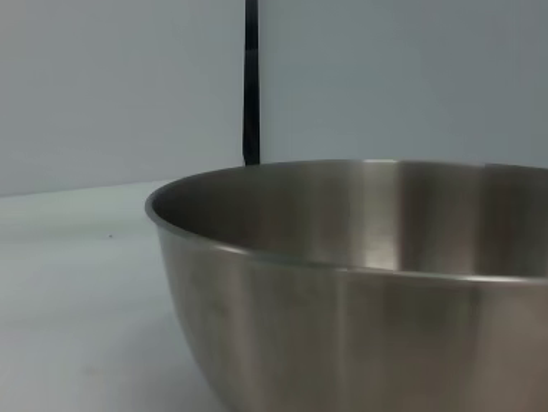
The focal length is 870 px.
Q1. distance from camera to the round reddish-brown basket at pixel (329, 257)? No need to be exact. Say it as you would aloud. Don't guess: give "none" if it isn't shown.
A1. none

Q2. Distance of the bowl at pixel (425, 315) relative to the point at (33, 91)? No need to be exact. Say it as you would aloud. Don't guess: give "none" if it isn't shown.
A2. sixty-six centimetres

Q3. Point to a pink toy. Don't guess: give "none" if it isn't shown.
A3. none

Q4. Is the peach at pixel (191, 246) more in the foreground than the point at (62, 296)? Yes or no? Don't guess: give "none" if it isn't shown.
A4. none

